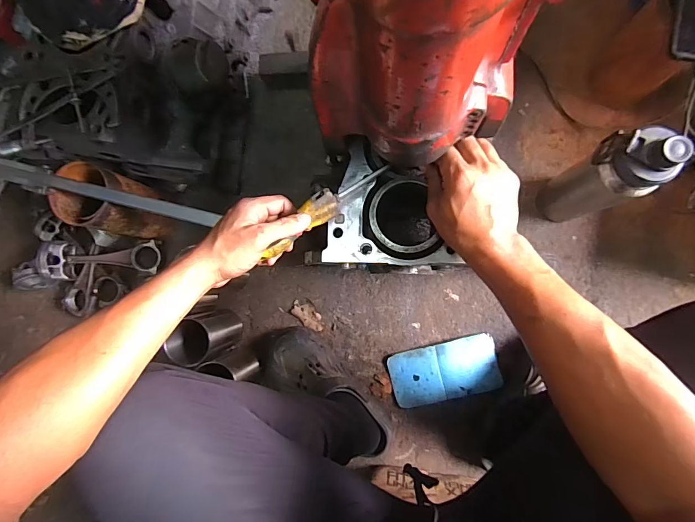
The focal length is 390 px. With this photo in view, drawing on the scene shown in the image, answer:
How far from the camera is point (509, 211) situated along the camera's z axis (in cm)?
39.0

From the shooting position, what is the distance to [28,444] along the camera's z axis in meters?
0.260

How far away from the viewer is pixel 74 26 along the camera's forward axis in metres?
0.501

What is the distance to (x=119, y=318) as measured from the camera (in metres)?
0.325

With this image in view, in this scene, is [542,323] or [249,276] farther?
[249,276]

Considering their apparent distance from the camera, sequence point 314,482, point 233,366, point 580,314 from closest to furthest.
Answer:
point 580,314 < point 314,482 < point 233,366

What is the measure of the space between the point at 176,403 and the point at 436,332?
1.583 ft

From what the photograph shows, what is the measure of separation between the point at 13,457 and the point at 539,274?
420 millimetres

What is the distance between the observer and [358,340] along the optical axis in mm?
722

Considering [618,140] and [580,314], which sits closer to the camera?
[580,314]

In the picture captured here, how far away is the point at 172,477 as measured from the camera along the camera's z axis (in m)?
0.328

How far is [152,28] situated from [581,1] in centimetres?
73.2

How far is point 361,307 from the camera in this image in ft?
2.382

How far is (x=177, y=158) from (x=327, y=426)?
1.510 ft

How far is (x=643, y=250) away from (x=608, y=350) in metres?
0.511

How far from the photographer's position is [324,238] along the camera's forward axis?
0.461 meters

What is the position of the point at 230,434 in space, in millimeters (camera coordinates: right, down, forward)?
(-110, 164, 361)

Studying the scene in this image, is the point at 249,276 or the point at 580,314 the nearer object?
the point at 580,314

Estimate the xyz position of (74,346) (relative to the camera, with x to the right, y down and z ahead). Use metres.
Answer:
(-0.213, 0.067, 0.300)

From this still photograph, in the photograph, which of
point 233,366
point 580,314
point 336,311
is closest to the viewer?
point 580,314

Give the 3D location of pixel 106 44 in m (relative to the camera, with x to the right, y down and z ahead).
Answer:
(-0.307, -0.273, 0.497)

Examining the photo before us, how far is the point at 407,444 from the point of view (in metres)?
0.703

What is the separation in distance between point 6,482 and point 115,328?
117mm
